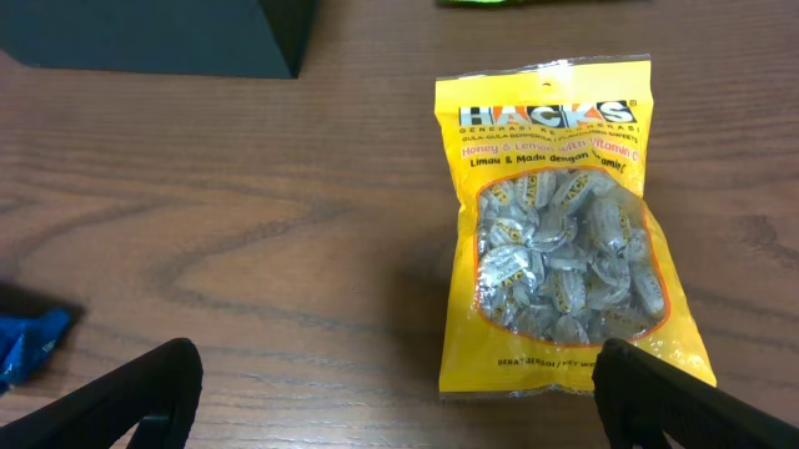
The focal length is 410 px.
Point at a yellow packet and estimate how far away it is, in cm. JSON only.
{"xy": [567, 282], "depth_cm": 17.6}
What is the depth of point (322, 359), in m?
0.198
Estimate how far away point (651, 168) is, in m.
0.221
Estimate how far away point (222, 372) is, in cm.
19.9
